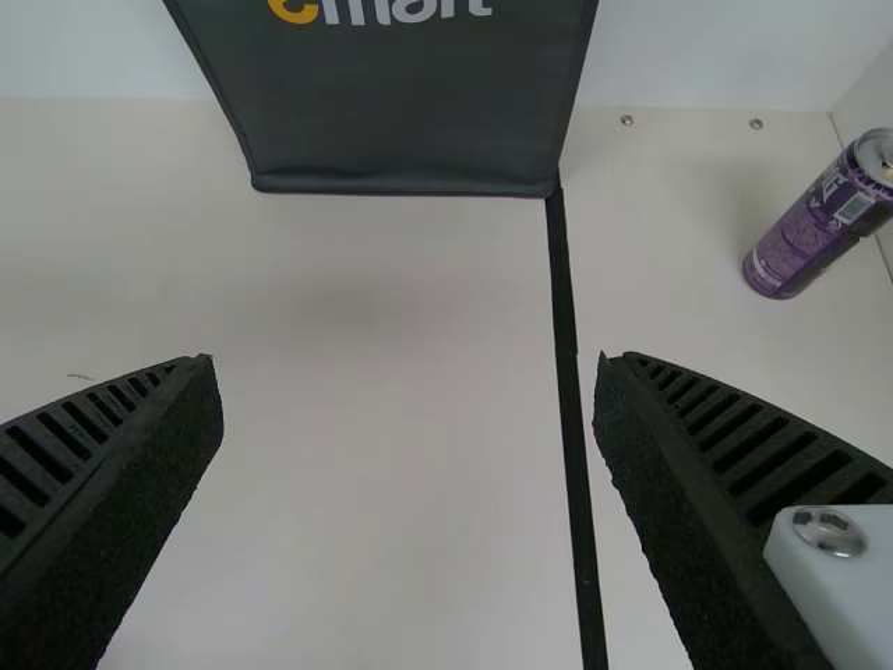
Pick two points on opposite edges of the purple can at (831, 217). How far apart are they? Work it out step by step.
Real span ≈ 5.3 cm
Opposite edges: (804, 192), (857, 241)
Span in pixels = √((857 - 804)² + (241 - 192)²) = 72 px
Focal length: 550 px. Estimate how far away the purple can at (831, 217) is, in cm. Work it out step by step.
Distance = focal length · real span / span in pixels = 550 · 5.3 / 72 = 40.5 cm
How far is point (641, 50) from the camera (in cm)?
53.9
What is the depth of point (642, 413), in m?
0.091
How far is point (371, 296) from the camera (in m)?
0.491
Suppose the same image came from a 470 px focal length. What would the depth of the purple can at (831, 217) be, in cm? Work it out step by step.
Distance = focal length · real span / span in pixels = 470 · 5.3 / 72 = 34.6 cm
